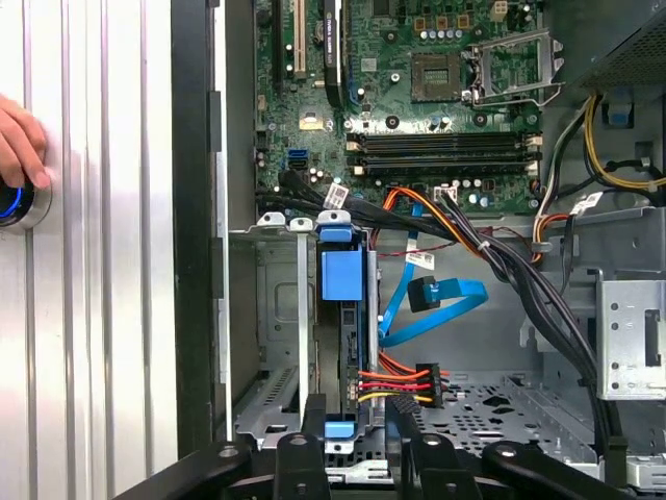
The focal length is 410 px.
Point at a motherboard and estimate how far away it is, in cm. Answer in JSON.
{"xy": [373, 99], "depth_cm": 35.9}
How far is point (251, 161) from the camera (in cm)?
34.9
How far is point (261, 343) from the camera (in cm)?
37.9
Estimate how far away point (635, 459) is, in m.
0.21
